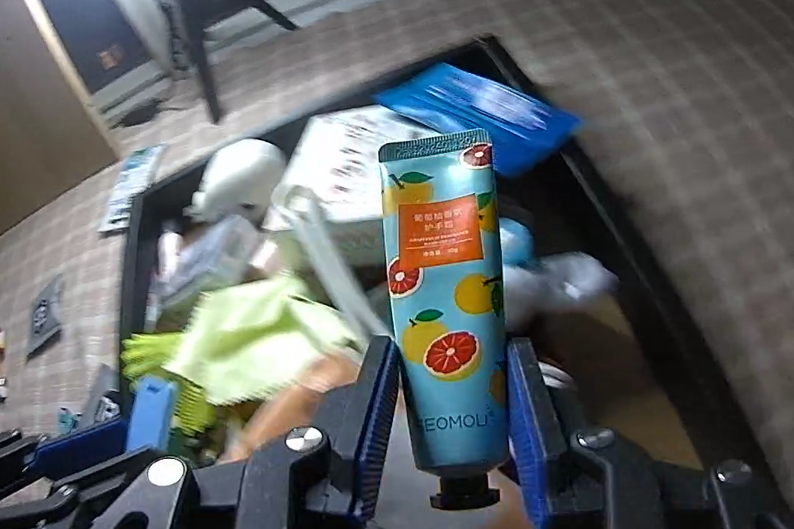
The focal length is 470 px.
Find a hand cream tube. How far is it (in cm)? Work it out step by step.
Pixel: (449, 300)
Opposite edges: (390, 322), (505, 314)
Apparent size = √((505 - 390)² + (322 - 314)²) = 115 px
Actual size ≈ 3.0 cm
Distance from the camera = focal length × actual size / apparent size = 470 × 3.0 / 115 = 12.3 cm
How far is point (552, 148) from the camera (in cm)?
24.1
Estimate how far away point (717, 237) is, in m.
0.25
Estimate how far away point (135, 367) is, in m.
0.21
